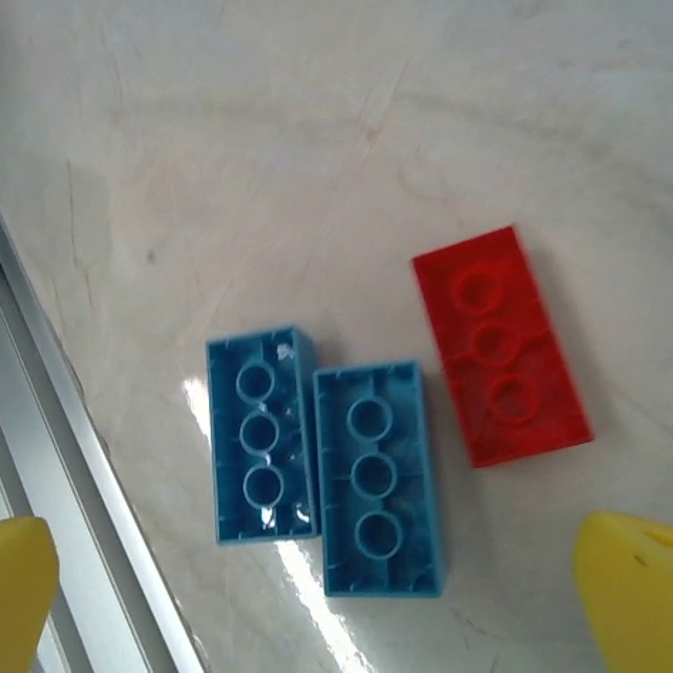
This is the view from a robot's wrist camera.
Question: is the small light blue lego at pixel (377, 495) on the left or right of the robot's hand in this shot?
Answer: right

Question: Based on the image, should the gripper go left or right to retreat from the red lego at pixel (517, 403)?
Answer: left

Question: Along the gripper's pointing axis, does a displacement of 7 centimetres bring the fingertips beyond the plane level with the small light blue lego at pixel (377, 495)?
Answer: yes

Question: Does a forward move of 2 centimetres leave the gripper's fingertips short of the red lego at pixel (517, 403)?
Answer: yes

